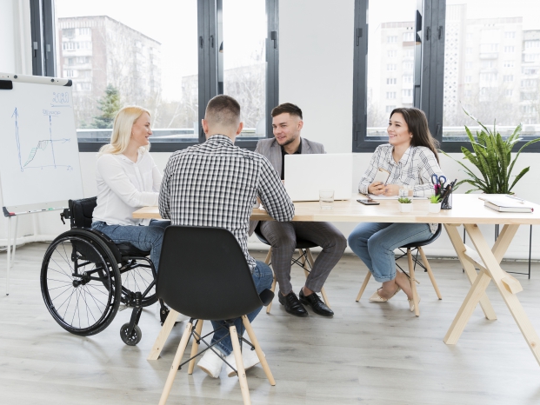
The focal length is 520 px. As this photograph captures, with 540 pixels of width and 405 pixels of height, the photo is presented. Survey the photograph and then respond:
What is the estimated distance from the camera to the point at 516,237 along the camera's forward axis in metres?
4.33

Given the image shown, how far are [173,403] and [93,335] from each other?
921mm

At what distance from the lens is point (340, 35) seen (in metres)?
4.37

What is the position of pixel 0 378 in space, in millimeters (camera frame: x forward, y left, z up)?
(2336, 1212, -792)

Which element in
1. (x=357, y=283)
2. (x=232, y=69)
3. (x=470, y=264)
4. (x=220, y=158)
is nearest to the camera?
(x=220, y=158)

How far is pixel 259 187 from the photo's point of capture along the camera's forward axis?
2081 mm

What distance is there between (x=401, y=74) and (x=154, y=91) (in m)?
2.29

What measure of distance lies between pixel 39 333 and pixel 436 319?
2244 millimetres

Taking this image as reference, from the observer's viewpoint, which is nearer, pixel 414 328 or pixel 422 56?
pixel 414 328

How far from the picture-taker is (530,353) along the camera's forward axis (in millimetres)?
2529

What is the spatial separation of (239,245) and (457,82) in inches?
133

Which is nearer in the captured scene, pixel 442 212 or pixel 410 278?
pixel 442 212

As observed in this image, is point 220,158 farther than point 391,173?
No

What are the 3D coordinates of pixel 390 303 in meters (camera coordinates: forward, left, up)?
(3.29, -0.77, -0.65)

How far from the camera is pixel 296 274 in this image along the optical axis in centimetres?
401

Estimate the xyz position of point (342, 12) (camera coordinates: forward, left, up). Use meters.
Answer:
(4.34, -0.61, 1.60)

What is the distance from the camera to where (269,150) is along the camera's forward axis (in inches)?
137

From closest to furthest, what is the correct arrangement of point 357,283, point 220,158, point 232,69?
point 220,158, point 357,283, point 232,69

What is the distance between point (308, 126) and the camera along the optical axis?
449 cm

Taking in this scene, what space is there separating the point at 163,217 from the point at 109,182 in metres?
0.55

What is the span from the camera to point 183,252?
182cm

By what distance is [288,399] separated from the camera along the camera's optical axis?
2.12 meters

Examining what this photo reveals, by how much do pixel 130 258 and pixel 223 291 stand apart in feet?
3.18
